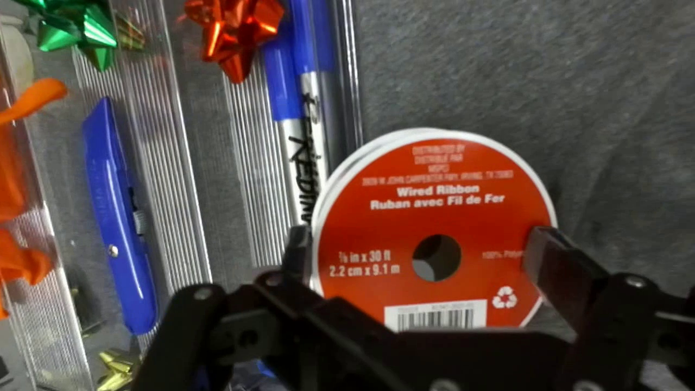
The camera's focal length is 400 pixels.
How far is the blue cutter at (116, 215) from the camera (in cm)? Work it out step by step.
Physical size ~ 13.3 cm
Edge pixels: (91, 112), (146, 332)
Apparent size = sqrt((146 - 91)**2 + (332 - 112)**2) = 227 px
Distance from the camera = focal length * physical size / apparent size = 400 * 13.3 / 227 = 23.4 cm
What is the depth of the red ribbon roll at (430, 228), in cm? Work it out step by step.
Physical size ~ 8.5 cm
Edge pixels: (312, 226), (528, 231)
Apparent size = sqrt((528 - 312)**2 + (231 - 226)**2) = 216 px
Distance from the camera = focal length * physical size / apparent size = 400 * 8.5 / 216 = 15.7 cm
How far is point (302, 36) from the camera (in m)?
0.177
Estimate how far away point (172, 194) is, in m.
0.228
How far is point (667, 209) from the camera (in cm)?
15.3
